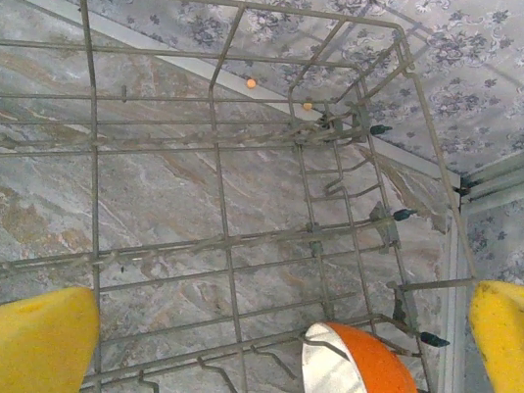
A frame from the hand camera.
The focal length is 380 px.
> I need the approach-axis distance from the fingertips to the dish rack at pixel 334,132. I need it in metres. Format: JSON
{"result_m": 0.323}
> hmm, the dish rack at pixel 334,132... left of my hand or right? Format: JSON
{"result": "right"}
